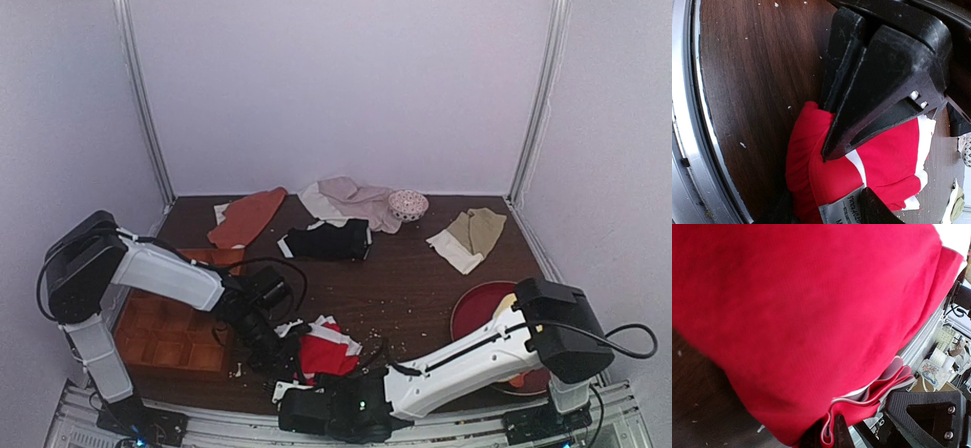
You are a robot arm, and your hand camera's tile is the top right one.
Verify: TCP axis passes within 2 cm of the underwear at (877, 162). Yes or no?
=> no
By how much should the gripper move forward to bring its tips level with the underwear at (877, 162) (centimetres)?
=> 4 cm
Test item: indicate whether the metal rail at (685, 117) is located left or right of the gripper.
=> left
